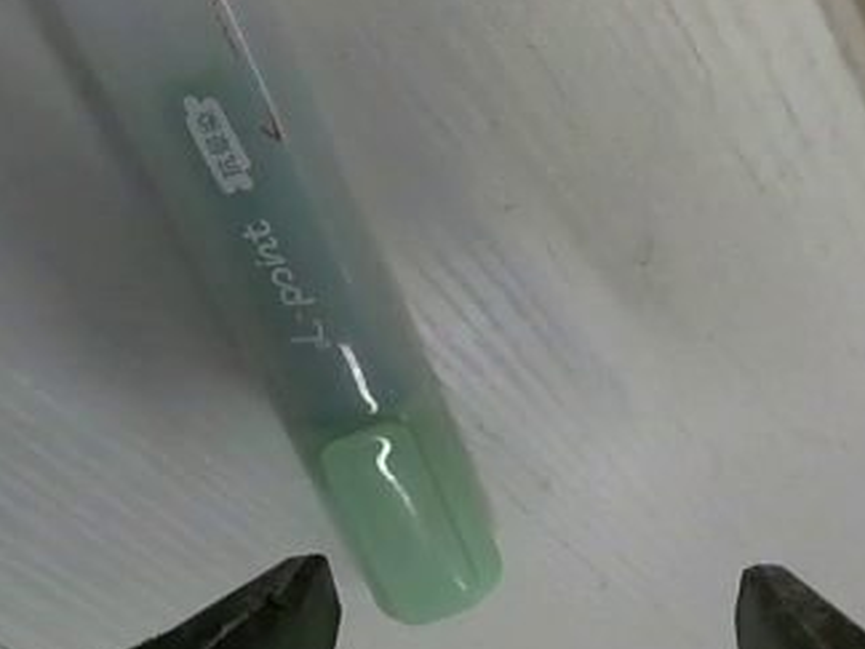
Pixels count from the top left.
Distance from the claw tips to the green highlighter at pixel [172, 20] is estimated at 9 cm.
